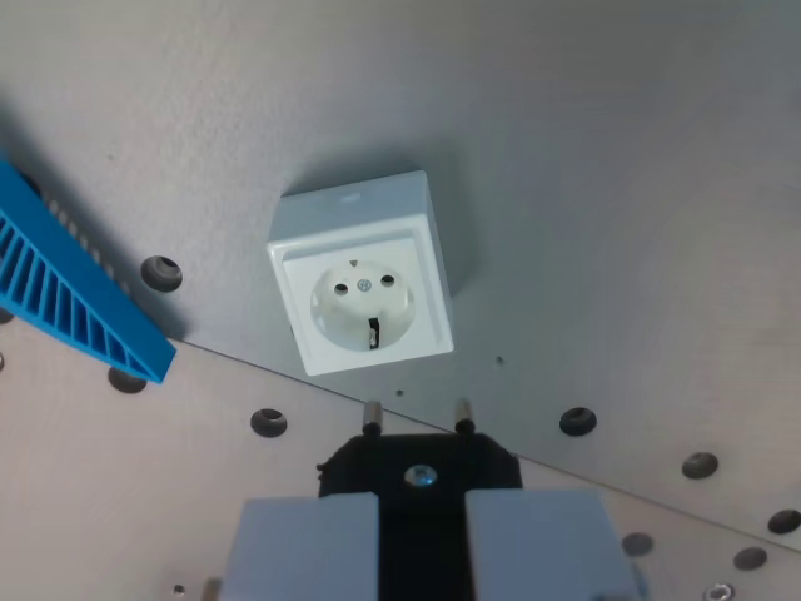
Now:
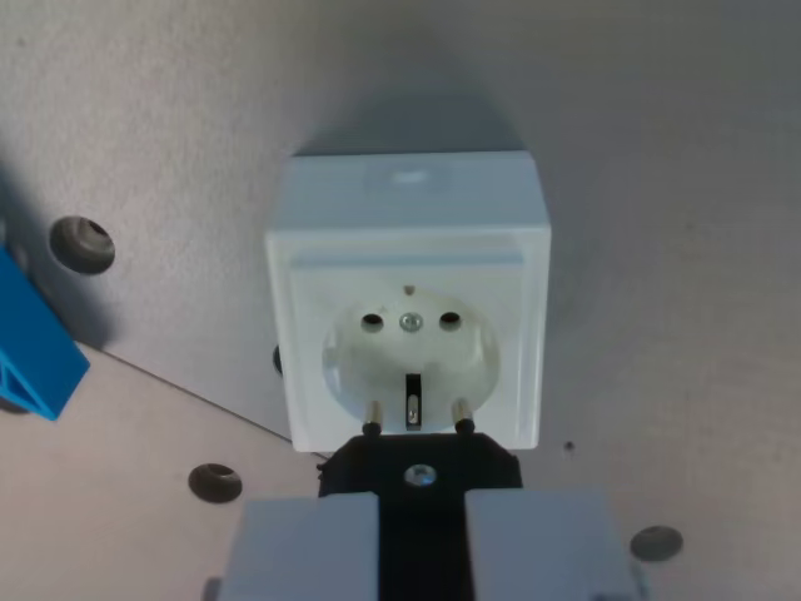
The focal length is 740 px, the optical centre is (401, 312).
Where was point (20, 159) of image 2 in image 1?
[117, 226]
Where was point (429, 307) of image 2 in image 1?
[372, 273]
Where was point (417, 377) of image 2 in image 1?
[375, 320]
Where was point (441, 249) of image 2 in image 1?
[366, 237]
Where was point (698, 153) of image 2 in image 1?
[527, 154]
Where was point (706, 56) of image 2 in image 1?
[514, 97]
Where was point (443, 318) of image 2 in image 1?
[383, 279]
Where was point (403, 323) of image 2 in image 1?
[360, 287]
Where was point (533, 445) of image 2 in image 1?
[451, 349]
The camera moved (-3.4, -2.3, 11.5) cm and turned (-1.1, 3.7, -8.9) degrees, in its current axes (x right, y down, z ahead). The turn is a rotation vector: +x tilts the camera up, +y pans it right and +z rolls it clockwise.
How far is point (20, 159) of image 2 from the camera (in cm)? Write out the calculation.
In image 1: (117, 226)
Lens distortion: small
With the camera's turn undone = (117, 226) rotated by (1.1, -3.7, 8.9) degrees = (79, 161)
Shift in x = 79 - 20 = 59 px
Pixels from centre = 79 - 401 = -322 px
Depth = (focal length * move right - pixels from centre * move ahead) / shift = (740 * (-3.4) - (-322) * 11.5) / 59 = (-2516 - (-3703)) / 59 = 1187 / 59 = 20.1 cm
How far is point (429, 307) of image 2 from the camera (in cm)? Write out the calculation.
In image 1: (372, 273)
Lens distortion: small
With the camera's turn undone = (372, 273) rotated by (1.1, -3.7, 8.9) degrees = (332, 251)
Shift in x = 332 - 429 = -97 px
Pixels from centre = 332 - 401 = -69 px
Depth = (focal length * move right - pixels from centre * move ahead) / shift = (740 * (-3.4) - (-69) * 11.5) / (-97) = (-2516 - (-793.5)) / (-97) = -1722.5 / (-97) = 17.8 cm
